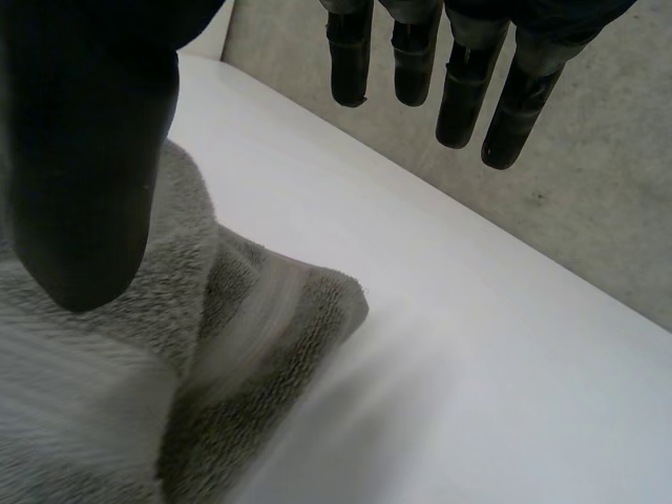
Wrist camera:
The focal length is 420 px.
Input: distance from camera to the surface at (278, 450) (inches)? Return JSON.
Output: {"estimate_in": 8.3}
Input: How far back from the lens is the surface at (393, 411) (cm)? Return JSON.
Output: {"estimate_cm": 26.1}
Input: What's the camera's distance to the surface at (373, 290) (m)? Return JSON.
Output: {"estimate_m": 0.373}
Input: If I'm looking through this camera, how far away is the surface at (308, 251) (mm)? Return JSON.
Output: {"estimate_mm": 385}
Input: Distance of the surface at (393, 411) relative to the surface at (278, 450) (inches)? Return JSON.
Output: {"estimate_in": 3.2}
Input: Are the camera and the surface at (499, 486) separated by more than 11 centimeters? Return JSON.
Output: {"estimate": true}
